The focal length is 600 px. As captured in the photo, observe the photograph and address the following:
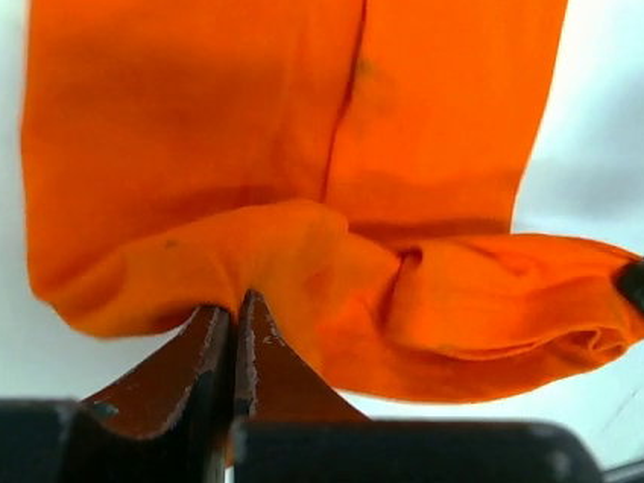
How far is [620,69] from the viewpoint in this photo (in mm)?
325

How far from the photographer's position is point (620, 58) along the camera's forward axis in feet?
1.056

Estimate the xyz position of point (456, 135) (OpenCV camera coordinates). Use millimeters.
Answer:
(58, -46, 264)

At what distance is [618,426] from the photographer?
472mm

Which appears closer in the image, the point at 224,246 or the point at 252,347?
the point at 252,347

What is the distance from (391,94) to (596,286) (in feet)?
0.356

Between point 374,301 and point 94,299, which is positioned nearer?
point 94,299

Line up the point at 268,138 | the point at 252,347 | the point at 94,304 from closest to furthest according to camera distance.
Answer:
1. the point at 252,347
2. the point at 94,304
3. the point at 268,138

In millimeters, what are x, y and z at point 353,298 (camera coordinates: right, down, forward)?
(11, 21, 222)

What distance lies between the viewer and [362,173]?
0.804 ft

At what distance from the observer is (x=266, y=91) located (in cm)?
20.9

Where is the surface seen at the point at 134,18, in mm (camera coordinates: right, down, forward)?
(-57, -68, 175)

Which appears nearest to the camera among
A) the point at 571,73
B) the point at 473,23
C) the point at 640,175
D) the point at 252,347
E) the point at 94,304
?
the point at 252,347

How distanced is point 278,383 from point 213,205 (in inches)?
5.25

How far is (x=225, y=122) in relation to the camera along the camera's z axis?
0.205 m

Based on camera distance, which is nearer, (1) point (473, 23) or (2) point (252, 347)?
(2) point (252, 347)

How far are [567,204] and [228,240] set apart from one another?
0.791ft

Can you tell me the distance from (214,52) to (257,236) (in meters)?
0.071

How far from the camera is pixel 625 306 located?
23.6 cm

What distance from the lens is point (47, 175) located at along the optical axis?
180mm

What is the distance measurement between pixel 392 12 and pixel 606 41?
0.473ft

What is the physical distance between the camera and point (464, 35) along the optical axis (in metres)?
0.250

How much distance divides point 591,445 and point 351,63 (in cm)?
36.6
